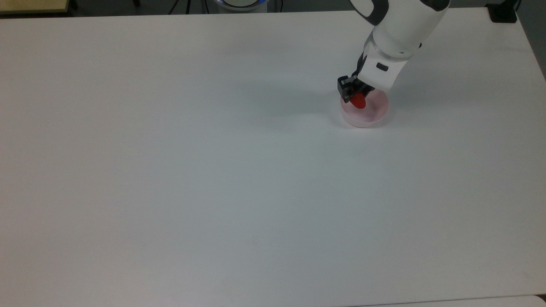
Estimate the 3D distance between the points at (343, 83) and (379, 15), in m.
0.186
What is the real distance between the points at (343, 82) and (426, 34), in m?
0.208
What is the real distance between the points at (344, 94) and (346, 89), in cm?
2.5
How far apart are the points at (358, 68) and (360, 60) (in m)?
0.019
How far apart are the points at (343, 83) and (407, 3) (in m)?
0.240
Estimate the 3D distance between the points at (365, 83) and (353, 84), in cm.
3.8
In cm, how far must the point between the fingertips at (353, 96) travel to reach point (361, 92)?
2.2
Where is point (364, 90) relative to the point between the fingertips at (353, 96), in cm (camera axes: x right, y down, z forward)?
2.2, -1.3, -1.3
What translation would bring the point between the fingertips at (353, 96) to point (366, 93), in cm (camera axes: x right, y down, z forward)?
2.6, -0.5, -2.1
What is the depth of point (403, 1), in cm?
58.5
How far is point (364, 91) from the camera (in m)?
0.893
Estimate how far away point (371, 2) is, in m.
0.623
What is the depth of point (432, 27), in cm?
61.1
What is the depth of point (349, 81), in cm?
80.0
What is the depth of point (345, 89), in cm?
81.2
